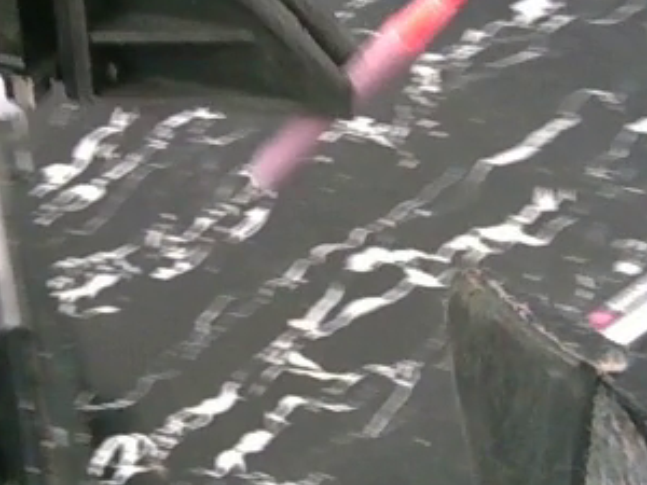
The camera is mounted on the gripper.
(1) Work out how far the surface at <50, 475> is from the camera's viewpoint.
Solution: 51.1 cm
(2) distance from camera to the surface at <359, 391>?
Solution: 45.8 cm
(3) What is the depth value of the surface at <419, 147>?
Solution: 53.0 cm
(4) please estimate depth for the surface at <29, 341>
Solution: 58.3 cm
